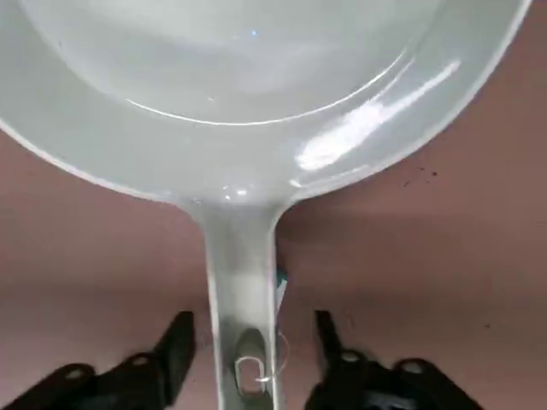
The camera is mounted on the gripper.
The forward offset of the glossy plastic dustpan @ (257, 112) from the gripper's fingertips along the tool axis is 3.5 centimetres.
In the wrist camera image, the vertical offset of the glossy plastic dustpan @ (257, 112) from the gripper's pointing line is 10.2 centimetres up.
